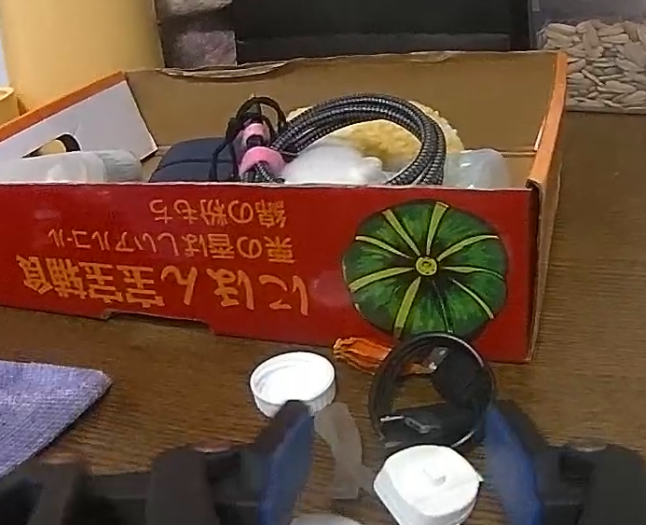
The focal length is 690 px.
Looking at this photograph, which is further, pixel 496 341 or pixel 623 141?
pixel 623 141

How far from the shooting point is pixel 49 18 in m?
0.494

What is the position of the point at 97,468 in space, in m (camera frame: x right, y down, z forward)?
(-0.079, 0.071, 0.226)

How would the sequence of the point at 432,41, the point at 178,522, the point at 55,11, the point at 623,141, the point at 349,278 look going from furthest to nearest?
the point at 432,41 → the point at 55,11 → the point at 623,141 → the point at 349,278 → the point at 178,522

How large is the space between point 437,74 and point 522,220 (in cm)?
23.3

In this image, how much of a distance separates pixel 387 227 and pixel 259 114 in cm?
11.3

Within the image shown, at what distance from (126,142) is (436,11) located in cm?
26.5

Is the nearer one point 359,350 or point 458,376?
point 458,376

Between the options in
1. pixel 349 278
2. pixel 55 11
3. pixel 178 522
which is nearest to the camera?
pixel 178 522

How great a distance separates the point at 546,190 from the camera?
0.731ft

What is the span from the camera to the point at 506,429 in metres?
0.111

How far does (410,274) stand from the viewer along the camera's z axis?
0.793 ft

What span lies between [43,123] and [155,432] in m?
0.274

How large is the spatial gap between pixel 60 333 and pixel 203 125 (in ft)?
0.794

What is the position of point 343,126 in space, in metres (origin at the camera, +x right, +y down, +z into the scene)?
(0.009, -0.064, 0.324)

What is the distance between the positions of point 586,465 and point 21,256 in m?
0.288

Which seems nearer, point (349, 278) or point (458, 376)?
point (458, 376)

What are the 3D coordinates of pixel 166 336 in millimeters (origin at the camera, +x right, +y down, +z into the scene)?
(-68, 32, 296)

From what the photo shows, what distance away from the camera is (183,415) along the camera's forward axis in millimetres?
247

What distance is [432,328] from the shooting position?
0.250 m

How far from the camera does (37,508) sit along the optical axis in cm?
7.8

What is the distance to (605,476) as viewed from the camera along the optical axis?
0.083 m

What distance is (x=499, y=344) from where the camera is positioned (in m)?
0.245
